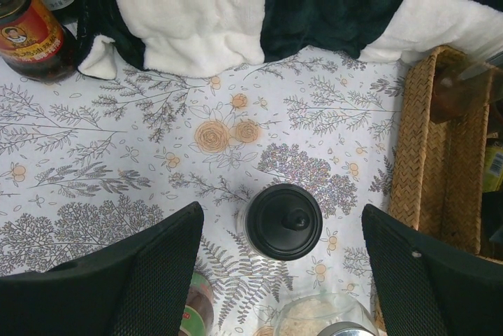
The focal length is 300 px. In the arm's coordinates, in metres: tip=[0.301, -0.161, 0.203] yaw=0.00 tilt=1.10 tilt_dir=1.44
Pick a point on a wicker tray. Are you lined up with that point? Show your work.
Wicker tray: at (435, 204)
Where the gripper would land if lowered straight down: (256, 218)
Error right in the picture ~ 0.253 m
Error up in the picture ~ 0.026 m
Picture right, in the arm's axes = (cos(yaw), sin(yaw)) = (cos(0.00), sin(0.00)) = (1.000, 0.000)
Picture up, in the arm's axes = (-sin(yaw), cos(yaw)) = (0.000, 1.000)
Move = error right * picture right + error up * picture up = 0.253 * (1.000, 0.000) + 0.026 * (0.000, 1.000) = (0.253, 0.026) m
Goal = tip + move = (0.301, -0.161) + (0.253, 0.026) = (0.554, -0.135) m
Length of the move = sqrt(0.253**2 + 0.026**2) = 0.254 m
Lined up (within 0.02 m)? 0.254 >= 0.02, so no
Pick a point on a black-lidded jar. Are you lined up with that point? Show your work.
Black-lidded jar: at (279, 218)
Where the gripper would land if lowered straight down: (256, 218)
Error right in the picture ~ 0.017 m
Error up in the picture ~ 0.000 m
Picture right, in the arm's axes = (cos(yaw), sin(yaw)) = (cos(0.00), sin(0.00)) = (1.000, 0.000)
Picture up, in the arm's axes = (-sin(yaw), cos(yaw)) = (0.000, 1.000)
Move = error right * picture right + error up * picture up = 0.017 * (1.000, 0.000) + 0.000 * (0.000, 1.000) = (0.017, 0.000) m
Goal = tip + move = (0.301, -0.161) + (0.017, 0.000) = (0.318, -0.161) m
Length of the move = sqrt(0.017**2 + 0.000**2) = 0.017 m
Lined up (within 0.02 m)? 0.017 < 0.02, so yes
